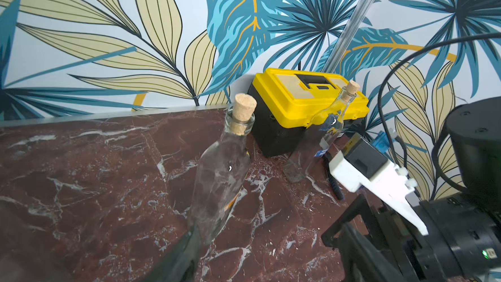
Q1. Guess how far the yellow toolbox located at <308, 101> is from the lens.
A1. about 45.2 centimeters

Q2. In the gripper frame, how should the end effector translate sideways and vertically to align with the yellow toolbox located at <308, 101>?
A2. right by 9.1 centimeters, down by 7.2 centimeters

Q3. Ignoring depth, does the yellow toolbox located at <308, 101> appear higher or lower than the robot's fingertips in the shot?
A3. higher

